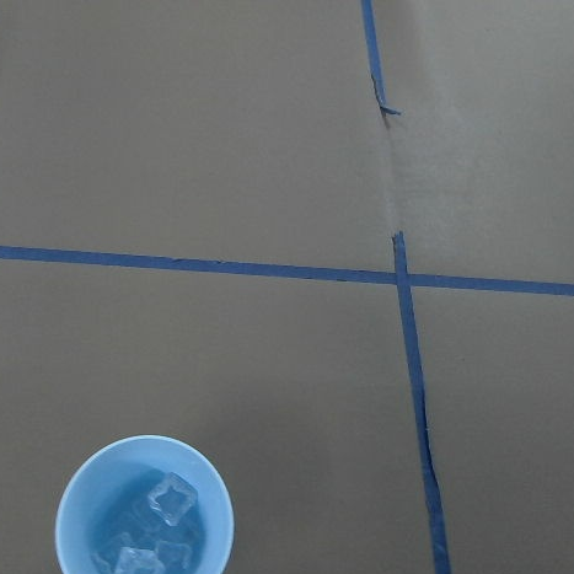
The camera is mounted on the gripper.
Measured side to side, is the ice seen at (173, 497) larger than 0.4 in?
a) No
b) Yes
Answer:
b
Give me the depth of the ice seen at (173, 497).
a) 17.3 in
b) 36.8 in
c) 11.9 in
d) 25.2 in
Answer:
c
